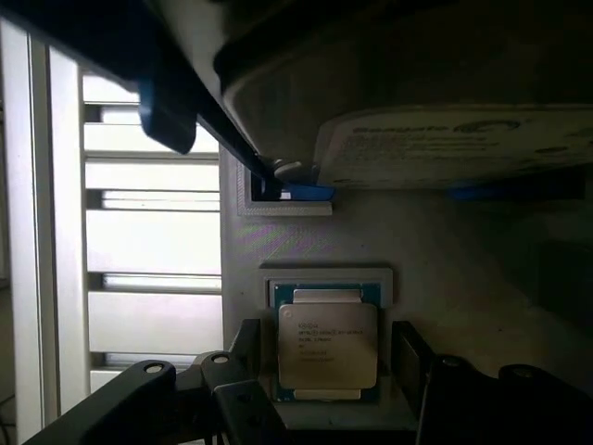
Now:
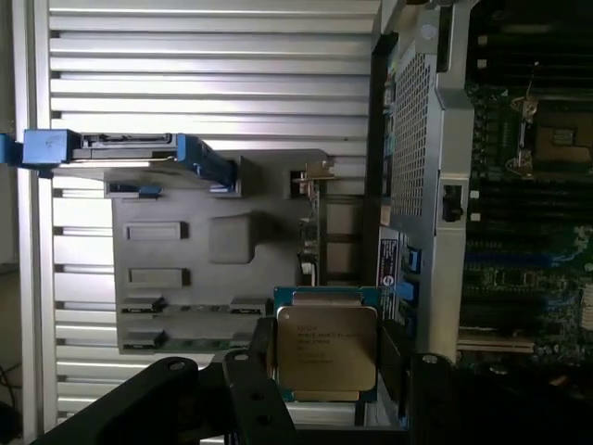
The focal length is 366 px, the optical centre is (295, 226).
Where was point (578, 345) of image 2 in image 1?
out of view
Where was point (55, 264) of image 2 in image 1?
[90, 351]
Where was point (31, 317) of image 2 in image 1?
out of view
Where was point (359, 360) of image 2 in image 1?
moved
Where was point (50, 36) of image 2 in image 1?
out of view
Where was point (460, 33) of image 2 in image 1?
out of view
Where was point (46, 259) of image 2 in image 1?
[72, 341]
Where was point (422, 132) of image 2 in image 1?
out of view
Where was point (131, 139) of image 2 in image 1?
out of view
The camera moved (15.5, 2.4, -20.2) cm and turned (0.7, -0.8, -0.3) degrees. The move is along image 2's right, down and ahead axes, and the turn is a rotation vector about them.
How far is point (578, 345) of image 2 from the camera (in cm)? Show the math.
Same point in image 1: out of view, so can't triangulate
Estimated depth ≈ 34.9 cm
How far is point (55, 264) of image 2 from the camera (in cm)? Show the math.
Same point in image 1: (90, 351)
Lens distortion: small
Without the rotation = (90, 351) rotated by (-0.7, 0.8, 0.3) degrees = (95, 354)
Shift in y = 354 - 264 = 90 px
Pixels from centre = 354 - 226 = 128 px
Depth = (focal length · move down - pixels from centre · move ahead) / shift = (366 · 2.4 - 128 · (-20.2)) / 90 = (878.4 - (-2585.6)) / 90 = 3464 / 90 = 38.5 cm
